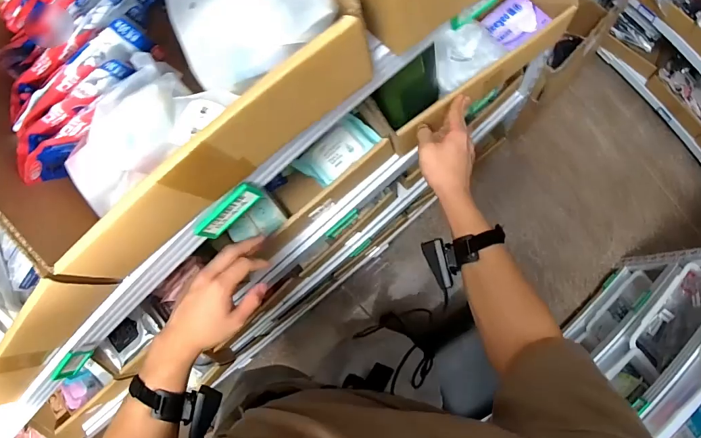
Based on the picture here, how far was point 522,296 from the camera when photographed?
45.6 centimetres

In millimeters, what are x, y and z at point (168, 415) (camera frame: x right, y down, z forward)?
(-206, 226, 404)

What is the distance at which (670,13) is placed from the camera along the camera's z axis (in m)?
0.92

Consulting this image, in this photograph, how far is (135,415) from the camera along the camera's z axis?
37.2 cm

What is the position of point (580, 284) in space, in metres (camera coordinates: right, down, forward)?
(0.892, 0.276, 1.443)

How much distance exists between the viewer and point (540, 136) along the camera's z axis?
63.44 inches

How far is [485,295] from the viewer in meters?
0.48

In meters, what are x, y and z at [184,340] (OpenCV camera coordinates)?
(-0.185, 0.139, 0.427)

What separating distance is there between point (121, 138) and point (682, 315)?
1.25 metres

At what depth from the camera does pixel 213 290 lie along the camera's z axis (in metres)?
0.44

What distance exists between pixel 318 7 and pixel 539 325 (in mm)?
409

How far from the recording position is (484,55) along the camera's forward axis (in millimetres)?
616

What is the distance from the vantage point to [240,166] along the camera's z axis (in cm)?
32.5

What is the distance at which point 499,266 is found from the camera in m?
0.48
